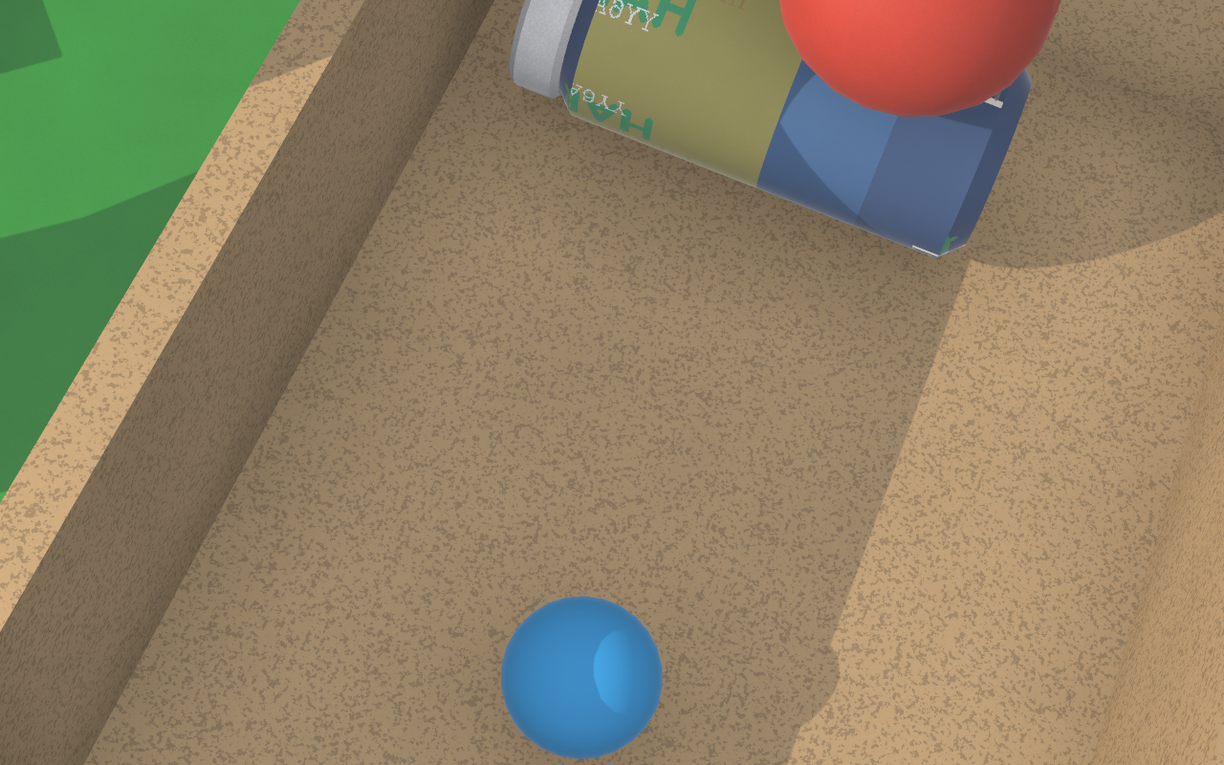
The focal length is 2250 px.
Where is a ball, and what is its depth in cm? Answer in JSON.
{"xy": [581, 677], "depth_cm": 53.6}
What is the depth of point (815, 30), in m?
0.557
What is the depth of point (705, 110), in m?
0.614
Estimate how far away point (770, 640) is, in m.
0.588
